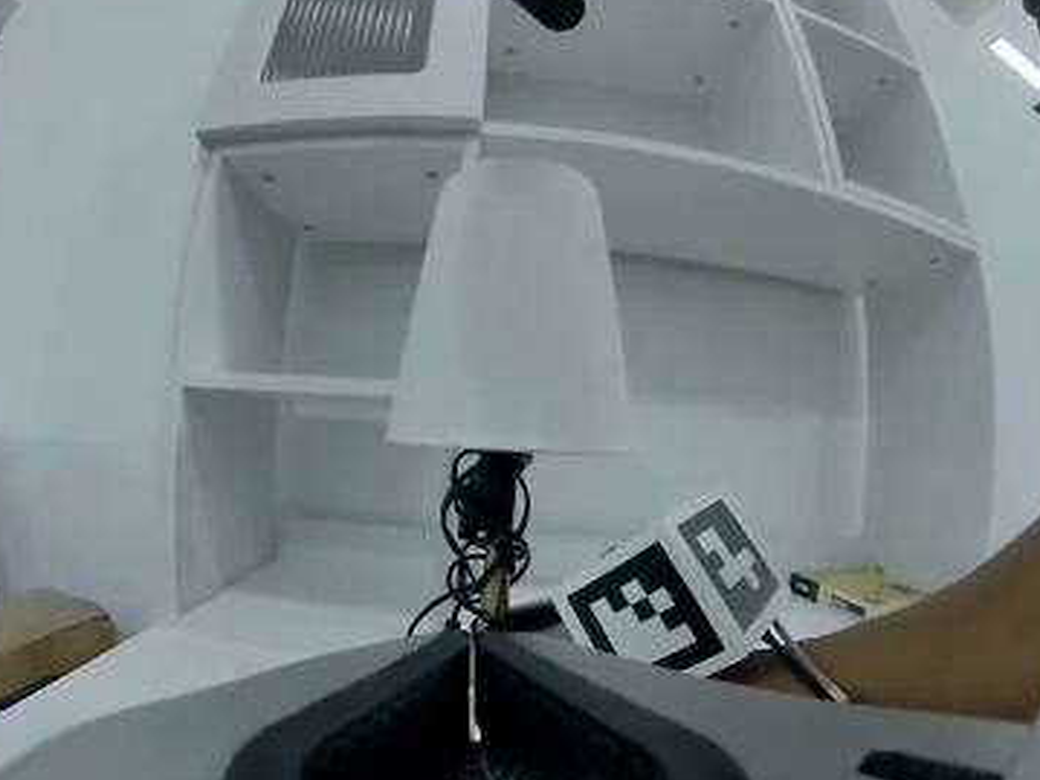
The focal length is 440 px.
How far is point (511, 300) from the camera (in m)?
0.22
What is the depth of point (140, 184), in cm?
65.8
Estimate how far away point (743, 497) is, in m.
0.60
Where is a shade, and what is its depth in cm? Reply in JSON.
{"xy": [514, 363], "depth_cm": 21.2}
